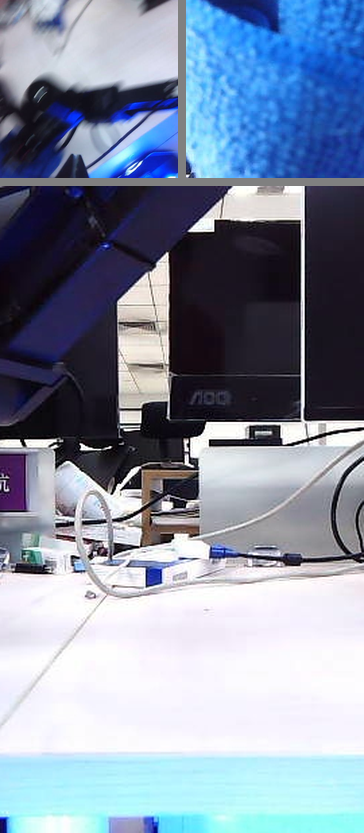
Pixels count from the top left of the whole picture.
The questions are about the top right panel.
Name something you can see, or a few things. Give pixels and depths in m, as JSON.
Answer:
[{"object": "blue rag", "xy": [321, 106], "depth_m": 0.069}]

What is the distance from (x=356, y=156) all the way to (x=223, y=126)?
2.5 centimetres

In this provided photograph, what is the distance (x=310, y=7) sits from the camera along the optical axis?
76 millimetres

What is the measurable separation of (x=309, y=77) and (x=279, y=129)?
11 millimetres

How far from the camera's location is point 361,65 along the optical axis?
0.224 feet

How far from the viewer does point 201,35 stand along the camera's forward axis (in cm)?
7.0

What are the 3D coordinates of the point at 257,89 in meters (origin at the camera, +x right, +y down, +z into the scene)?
(-0.003, 0.000, 0.070)

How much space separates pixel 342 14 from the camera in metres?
0.07

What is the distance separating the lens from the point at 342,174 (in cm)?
7.5

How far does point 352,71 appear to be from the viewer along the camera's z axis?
6.8cm

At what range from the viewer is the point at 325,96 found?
0.226 feet

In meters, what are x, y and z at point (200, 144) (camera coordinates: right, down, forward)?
(-0.014, 0.010, 0.081)

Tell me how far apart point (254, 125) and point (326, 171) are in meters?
0.02

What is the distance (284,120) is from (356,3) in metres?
0.02

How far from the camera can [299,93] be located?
6.9cm
